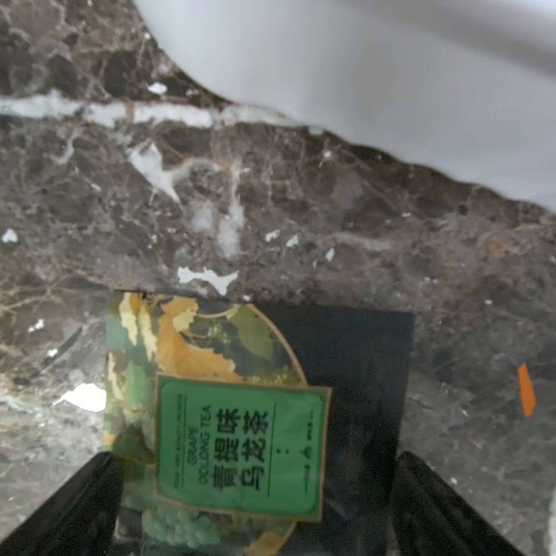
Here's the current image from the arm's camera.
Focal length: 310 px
Compared to 0.026 metres, is the green label wider? Reply YES or NO.
=> YES
How far from the camera would you say the green label is?
=> around 0.089 metres
Estimate the distance that separates the green label seen at 241,439 and the tiny orange scrap seen at 528,398.
=> around 0.089 metres
Tell me how far into the scene the tiny orange scrap sits, measured from the camera.
=> around 0.096 metres
